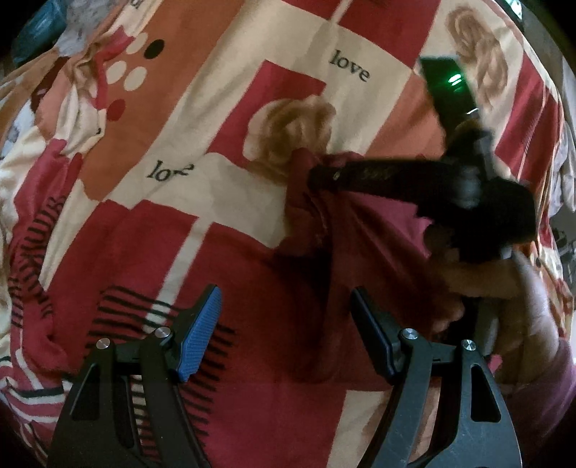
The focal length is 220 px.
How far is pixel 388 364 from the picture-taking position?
6.3 centimetres

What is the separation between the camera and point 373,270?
134mm

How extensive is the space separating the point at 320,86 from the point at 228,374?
0.301 m

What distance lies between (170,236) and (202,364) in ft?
0.300

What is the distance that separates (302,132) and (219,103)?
103 mm

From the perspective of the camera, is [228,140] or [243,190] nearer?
[243,190]

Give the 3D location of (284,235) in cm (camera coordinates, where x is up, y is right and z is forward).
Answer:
(0.1, 0.0, 18.5)

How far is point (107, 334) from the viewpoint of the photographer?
94 mm

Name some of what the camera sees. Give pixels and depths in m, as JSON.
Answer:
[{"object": "garment", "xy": [349, 276], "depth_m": 0.126}]

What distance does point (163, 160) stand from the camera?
19.0 cm

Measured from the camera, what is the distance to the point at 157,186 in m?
0.171

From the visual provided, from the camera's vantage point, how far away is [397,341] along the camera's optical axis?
69 mm

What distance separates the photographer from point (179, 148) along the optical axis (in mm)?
199

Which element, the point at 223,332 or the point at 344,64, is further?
the point at 344,64

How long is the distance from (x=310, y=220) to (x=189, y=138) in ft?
0.520

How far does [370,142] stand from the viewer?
261 millimetres

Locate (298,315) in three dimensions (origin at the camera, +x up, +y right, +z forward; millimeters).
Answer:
(-53, 9, 142)

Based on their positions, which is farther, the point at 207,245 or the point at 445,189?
the point at 207,245
